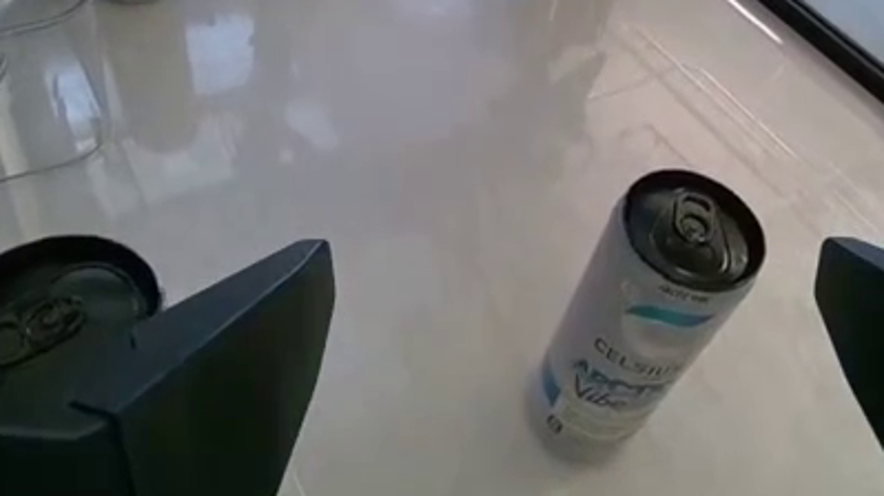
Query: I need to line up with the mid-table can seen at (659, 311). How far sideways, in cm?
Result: 3.9 right
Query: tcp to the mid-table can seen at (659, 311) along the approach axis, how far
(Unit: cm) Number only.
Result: 12.1
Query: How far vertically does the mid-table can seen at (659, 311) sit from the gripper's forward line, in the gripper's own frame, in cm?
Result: 8.9 down
